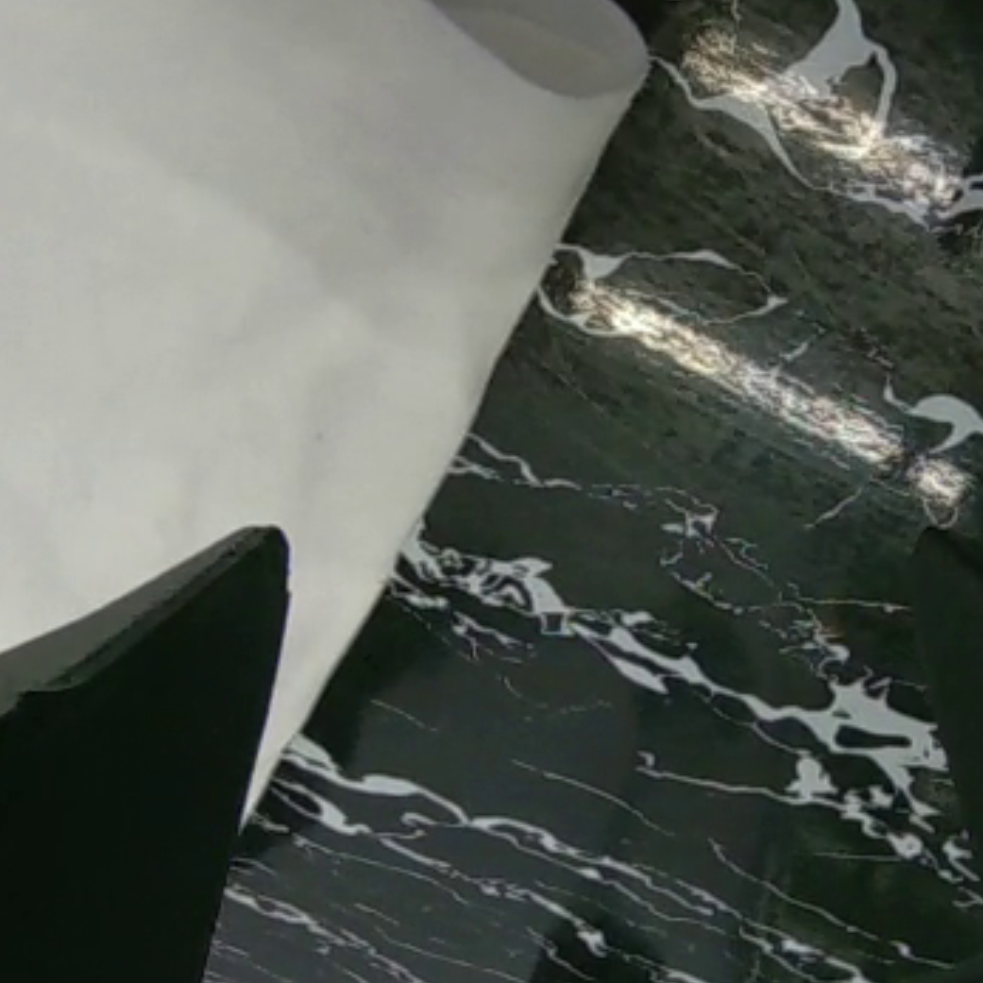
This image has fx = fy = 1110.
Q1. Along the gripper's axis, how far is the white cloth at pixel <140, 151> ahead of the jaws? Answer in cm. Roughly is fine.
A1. About 7 cm

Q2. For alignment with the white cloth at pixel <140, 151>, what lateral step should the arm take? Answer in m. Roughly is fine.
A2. Left 0.08 m

